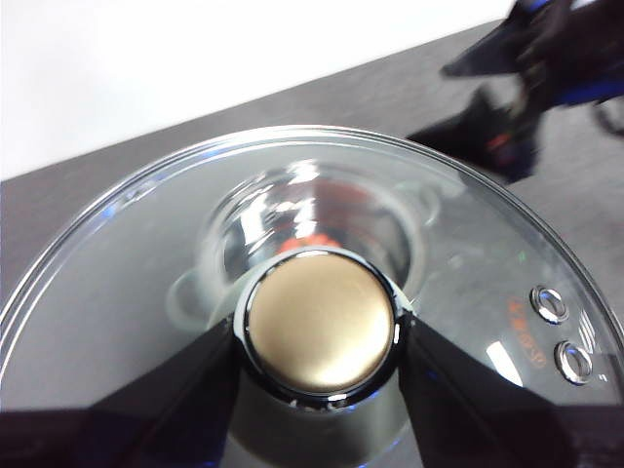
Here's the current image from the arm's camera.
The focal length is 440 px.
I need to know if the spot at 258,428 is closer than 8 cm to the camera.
no
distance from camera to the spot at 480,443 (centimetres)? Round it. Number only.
8
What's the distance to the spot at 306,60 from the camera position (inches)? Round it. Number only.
35
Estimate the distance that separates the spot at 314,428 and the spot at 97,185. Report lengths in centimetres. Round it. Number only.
72
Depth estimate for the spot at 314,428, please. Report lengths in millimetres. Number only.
112
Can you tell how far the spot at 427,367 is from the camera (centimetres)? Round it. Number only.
10
